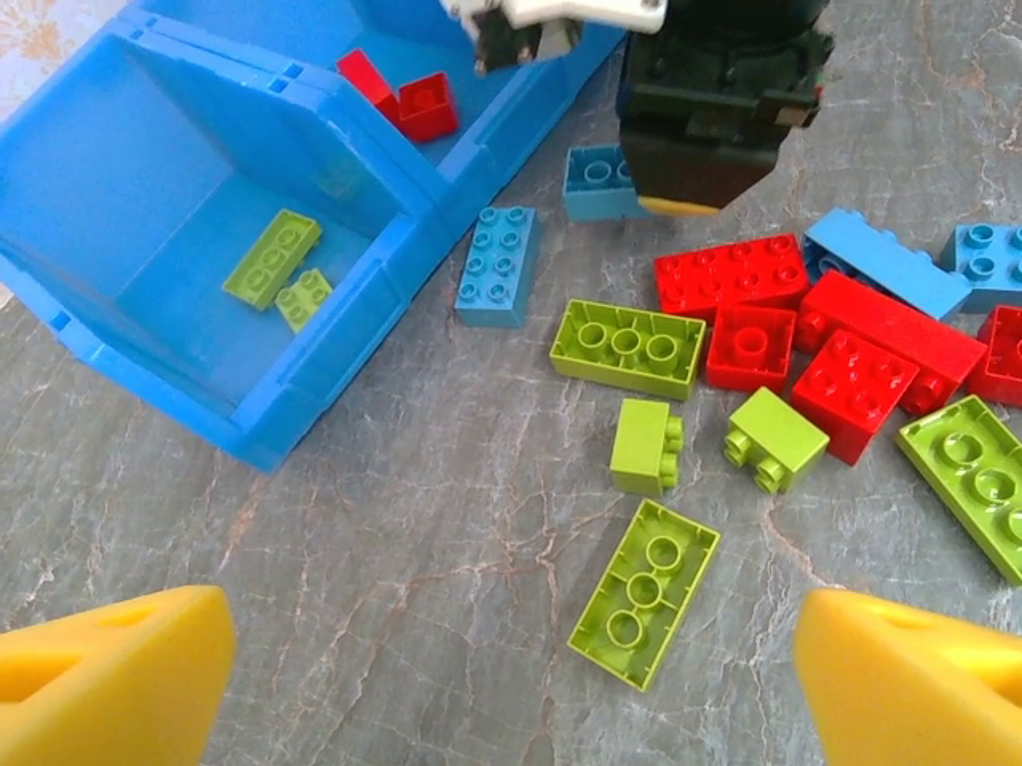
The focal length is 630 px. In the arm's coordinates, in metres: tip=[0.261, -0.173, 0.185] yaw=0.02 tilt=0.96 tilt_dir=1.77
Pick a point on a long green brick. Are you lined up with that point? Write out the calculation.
Long green brick: at (647, 592)
Going straight down, the gripper lands at: (629, 673)
Error right in the picture ≈ 0.011 m
Error up in the picture ≈ 0.029 m
Picture right, in the arm's axes = (cos(yaw), sin(yaw)) = (cos(0.02), sin(0.02)) = (1.000, 0.020)
Picture up, in the arm's axes = (-sin(yaw), cos(yaw)) = (-0.020, 1.000)
Move = error right × picture right + error up × picture up = 0.011 × (1.000, 0.020) + 0.029 × (-0.020, 1.000) = (0.010, 0.029) m
Target = tip + move = (0.261, -0.173) + (0.010, 0.029) = (0.271, -0.144) m
Distance to move = √(0.010² + 0.029²) = 0.031 m
Lined up (within 0.02 m)? 0.031 ≥ 0.02, so no
